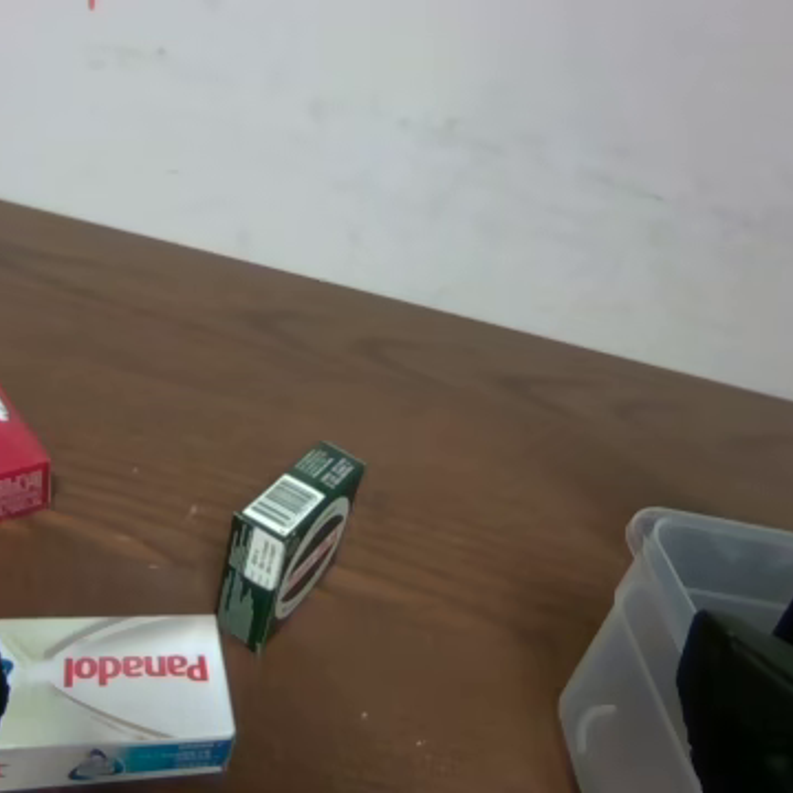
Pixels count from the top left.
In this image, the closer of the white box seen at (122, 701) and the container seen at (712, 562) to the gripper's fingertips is the white box.
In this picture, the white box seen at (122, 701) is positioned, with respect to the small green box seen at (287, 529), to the left.
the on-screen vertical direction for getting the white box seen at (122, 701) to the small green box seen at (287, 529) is up
